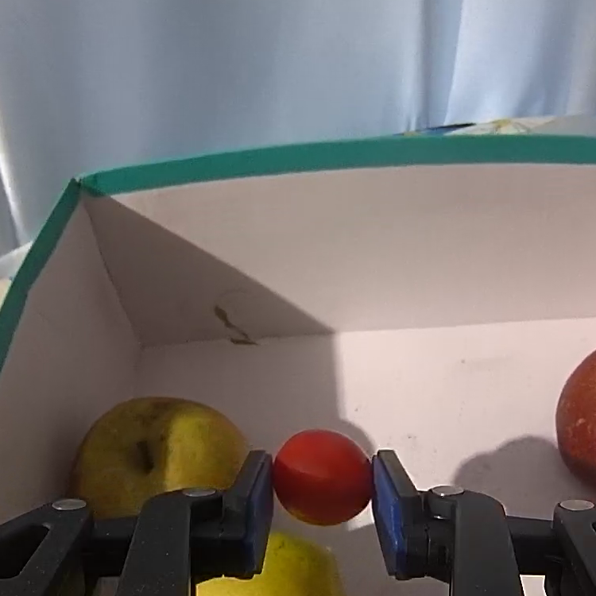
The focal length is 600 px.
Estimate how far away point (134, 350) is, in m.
0.287
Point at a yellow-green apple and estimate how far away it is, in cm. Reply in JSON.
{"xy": [150, 448], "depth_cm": 19.1}
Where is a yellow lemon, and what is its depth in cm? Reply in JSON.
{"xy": [277, 579], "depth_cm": 15.7}
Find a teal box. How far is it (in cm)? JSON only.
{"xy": [396, 155], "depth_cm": 22.4}
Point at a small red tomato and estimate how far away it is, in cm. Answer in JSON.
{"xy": [320, 474], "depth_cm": 13.0}
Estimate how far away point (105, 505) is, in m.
0.180
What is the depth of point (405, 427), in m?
0.254
